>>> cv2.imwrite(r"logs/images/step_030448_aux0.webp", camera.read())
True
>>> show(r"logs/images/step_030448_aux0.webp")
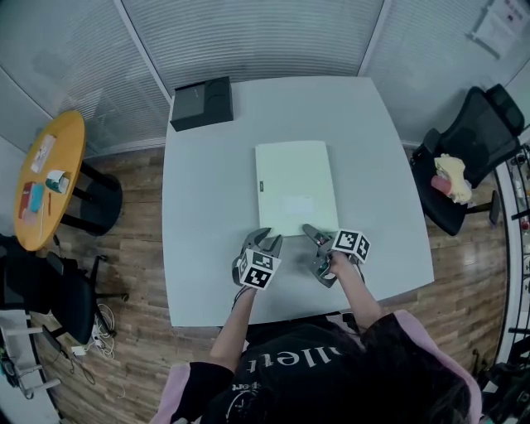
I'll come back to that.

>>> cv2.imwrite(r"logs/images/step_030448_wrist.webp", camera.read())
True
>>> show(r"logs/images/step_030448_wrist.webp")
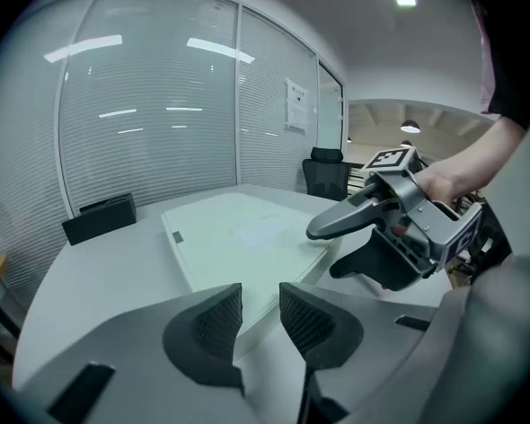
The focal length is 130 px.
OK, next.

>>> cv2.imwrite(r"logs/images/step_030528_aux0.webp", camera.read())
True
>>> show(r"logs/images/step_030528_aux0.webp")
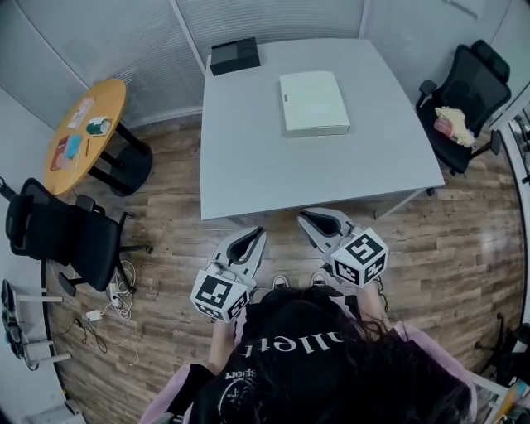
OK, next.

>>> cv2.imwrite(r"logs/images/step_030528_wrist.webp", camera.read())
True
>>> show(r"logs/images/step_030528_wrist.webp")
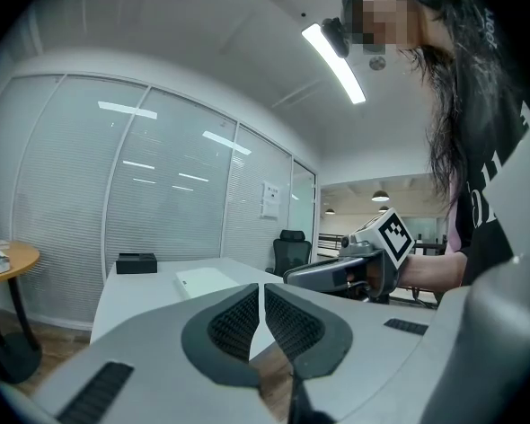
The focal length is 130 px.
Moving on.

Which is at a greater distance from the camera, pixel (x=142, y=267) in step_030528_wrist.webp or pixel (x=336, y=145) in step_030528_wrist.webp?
pixel (x=336, y=145) in step_030528_wrist.webp
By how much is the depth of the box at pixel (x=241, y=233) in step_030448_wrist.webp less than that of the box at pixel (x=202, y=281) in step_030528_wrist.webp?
357 mm
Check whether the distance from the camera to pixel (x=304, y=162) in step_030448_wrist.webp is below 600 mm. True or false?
false
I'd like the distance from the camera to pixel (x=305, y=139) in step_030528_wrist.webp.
2514 mm
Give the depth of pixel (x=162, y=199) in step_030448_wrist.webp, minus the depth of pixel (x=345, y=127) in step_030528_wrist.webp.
-1787 mm
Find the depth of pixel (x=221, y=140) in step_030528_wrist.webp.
1354 mm
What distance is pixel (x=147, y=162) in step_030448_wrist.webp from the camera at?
550 mm
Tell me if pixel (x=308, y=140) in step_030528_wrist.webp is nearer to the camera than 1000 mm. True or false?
false
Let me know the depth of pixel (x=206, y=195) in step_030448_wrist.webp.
647 mm
